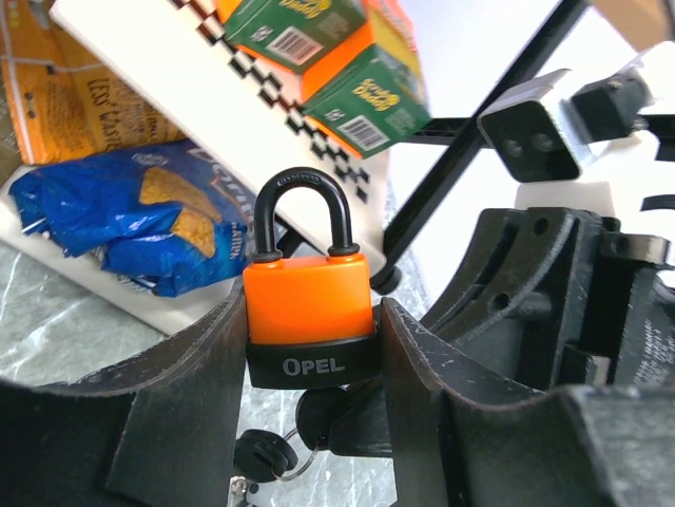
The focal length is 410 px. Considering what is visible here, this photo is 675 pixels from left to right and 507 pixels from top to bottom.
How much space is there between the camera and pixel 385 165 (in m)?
0.372

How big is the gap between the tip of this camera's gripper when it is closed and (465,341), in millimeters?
55

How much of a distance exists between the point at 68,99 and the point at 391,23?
0.301 metres

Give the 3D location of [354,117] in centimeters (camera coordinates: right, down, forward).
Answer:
(1.4, -10.0, 29.9)

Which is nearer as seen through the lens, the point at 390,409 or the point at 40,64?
the point at 390,409

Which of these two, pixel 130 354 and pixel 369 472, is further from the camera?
pixel 369 472

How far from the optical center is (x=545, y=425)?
4.0cm

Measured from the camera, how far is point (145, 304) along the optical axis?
1.281 ft

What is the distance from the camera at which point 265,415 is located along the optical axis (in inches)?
17.70

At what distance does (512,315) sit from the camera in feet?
0.494

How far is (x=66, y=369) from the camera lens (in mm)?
322

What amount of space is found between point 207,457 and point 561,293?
0.424ft

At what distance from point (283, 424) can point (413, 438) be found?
16.26 inches

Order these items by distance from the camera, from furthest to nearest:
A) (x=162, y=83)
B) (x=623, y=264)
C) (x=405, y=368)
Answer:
(x=162, y=83), (x=623, y=264), (x=405, y=368)

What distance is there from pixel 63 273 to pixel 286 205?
0.721 ft

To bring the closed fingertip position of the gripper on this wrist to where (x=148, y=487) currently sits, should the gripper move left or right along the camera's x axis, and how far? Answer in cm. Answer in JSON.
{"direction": "left", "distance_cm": 2.6}

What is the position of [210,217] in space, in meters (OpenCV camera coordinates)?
(-0.108, -0.034, 0.355)

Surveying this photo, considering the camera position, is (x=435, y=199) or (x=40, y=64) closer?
(x=435, y=199)

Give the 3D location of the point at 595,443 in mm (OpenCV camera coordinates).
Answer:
(21, 15, 33)

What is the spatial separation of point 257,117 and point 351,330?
0.175 metres

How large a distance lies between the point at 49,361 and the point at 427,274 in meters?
0.751

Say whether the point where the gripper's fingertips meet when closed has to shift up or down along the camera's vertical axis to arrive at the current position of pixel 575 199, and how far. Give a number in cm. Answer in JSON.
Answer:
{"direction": "up", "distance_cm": 4.2}

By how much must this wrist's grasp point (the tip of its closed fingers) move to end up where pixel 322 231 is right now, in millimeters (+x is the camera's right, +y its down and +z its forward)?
(-3, -34, 130)

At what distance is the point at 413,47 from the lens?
328mm

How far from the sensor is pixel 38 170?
0.314 meters

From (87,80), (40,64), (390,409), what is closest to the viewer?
(390,409)

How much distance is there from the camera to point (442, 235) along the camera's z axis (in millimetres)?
918
